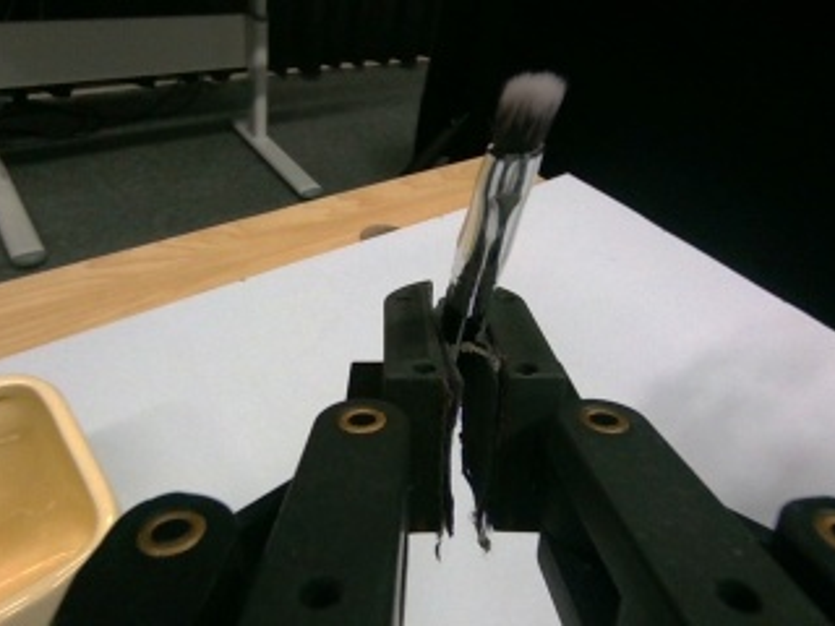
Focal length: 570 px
the depth at the makeup brush?
1. 2.4 cm
2. 4.9 cm
3. 6.9 cm
4. 3.4 cm
3. 6.9 cm
how long is the thing, the makeup brush
1. 4.1 cm
2. 8.4 cm
1. 4.1 cm
